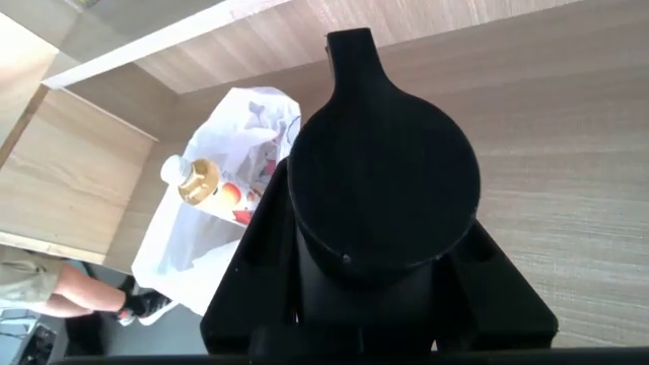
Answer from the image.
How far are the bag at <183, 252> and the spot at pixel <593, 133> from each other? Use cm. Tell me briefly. roughly 57.5 centimeters
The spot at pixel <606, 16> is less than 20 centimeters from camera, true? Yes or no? No
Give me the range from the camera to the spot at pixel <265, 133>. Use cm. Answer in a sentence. It's roughly 50.9 centimeters from the lens.
